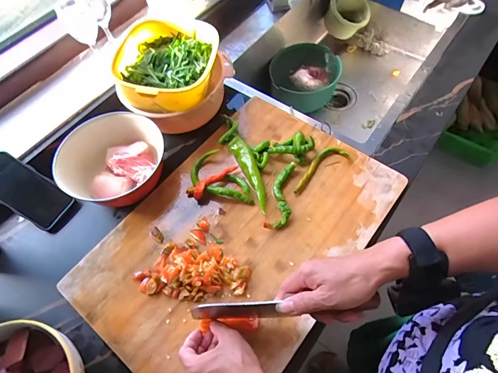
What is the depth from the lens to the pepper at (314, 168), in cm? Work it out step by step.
Edge pixels: (293, 191), (347, 152)
Real size across the view ≈ 11.7 cm
Size in pixels = √((347 - 293)² + (191 - 152)²) = 67 px
Focal length ≈ 330 px
Distance = focal length · real size / size in pixels = 330 · 11.7 / 67 = 57.6 cm
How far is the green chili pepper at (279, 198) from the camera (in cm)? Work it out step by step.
Edge pixels: (290, 162), (274, 229)
Real size across the view ≈ 11.5 cm
Size in pixels = √((290 - 274)² + (229 - 162)²) = 69 px
Distance = focal length · real size / size in pixels = 330 · 11.5 / 69 = 55.0 cm
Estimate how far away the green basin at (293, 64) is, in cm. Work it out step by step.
Edge pixels: (269, 72), (342, 72)
Real size across the view ≈ 20.5 cm
Size in pixels = 342 - 269 = 73 px
Distance = focal length · real size / size in pixels = 330 · 20.5 / 73 = 92.7 cm
